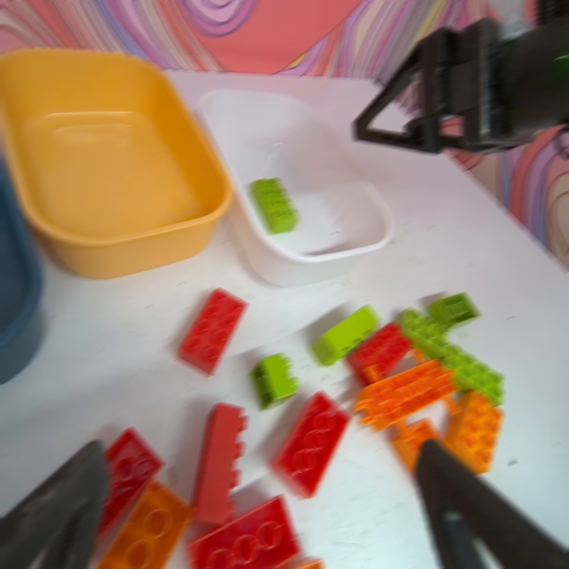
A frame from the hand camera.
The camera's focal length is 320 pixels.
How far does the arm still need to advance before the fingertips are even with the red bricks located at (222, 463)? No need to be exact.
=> approximately 0.07 metres
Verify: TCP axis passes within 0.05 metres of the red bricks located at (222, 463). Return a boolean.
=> false
